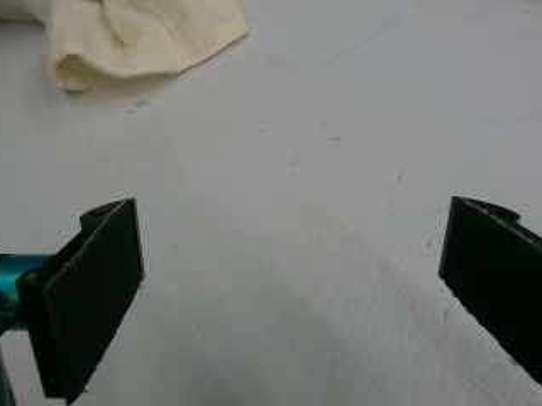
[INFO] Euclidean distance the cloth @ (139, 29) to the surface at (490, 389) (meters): 0.28
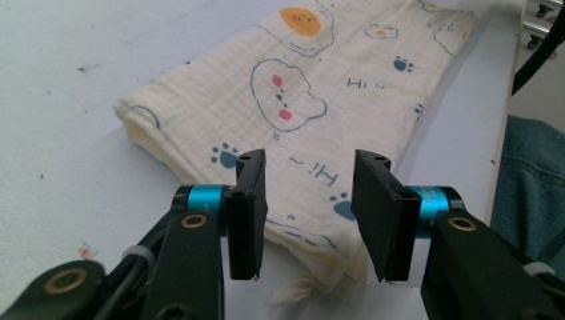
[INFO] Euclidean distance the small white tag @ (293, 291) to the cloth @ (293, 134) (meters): 0.09
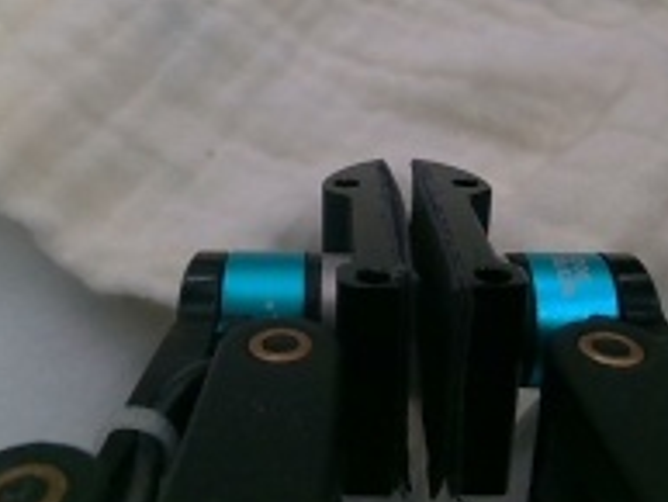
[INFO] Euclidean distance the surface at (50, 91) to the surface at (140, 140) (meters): 0.02
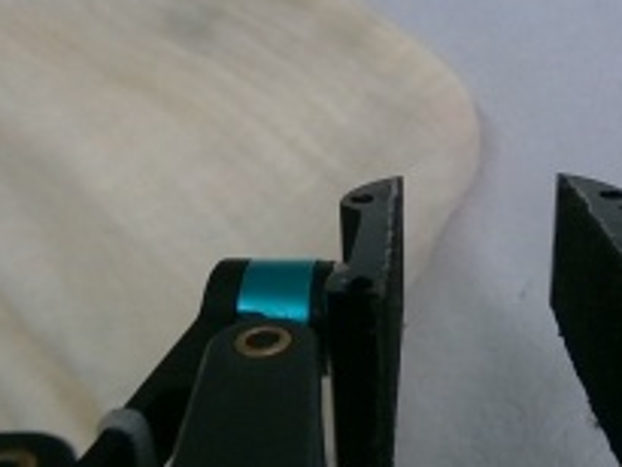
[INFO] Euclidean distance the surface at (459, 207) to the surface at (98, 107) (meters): 0.11
